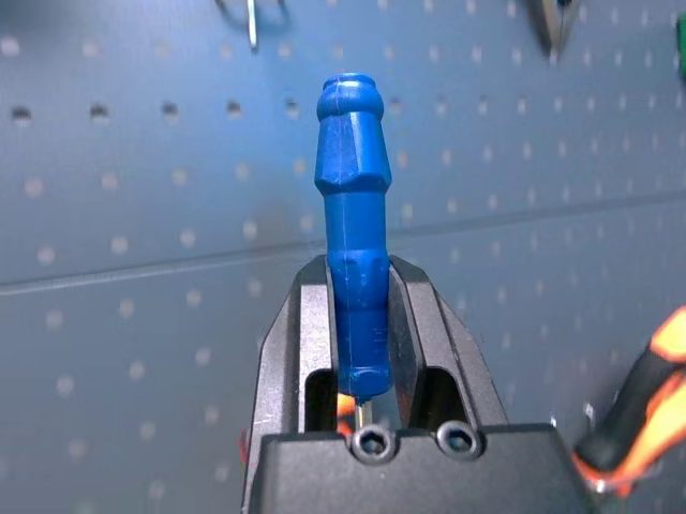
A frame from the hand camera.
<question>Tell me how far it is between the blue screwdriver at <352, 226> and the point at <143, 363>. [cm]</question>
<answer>Approx. 9.9 cm</answer>
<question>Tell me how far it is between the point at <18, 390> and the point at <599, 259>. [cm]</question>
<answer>Approx. 28.6 cm</answer>
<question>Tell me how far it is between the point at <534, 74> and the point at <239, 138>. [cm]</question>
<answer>Approx. 16.1 cm</answer>
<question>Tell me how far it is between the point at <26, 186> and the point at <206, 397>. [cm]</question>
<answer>Approx. 10.6 cm</answer>
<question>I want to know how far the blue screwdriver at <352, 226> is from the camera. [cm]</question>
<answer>Approx. 16.6 cm</answer>
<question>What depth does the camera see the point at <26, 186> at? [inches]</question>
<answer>Approx. 6.1 in</answer>
